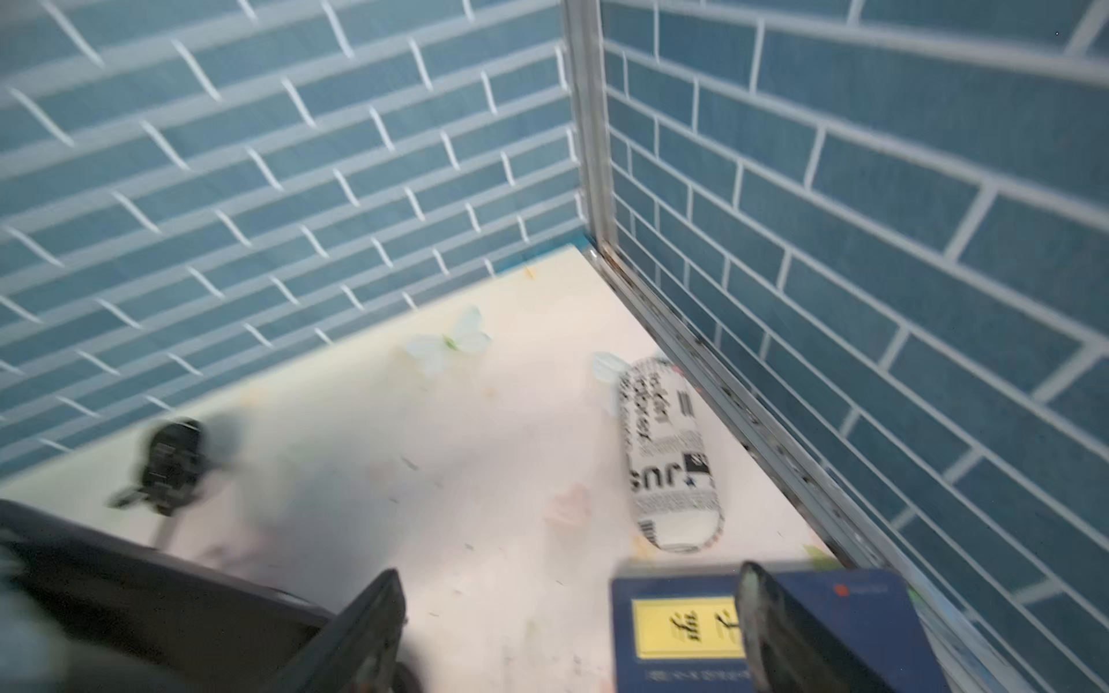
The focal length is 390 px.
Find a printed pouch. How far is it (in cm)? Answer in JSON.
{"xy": [665, 462], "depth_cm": 31.1}
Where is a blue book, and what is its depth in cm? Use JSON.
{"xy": [672, 630], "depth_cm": 25.9}
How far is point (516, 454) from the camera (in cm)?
37.5
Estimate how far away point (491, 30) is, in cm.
39.8
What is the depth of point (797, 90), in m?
0.25
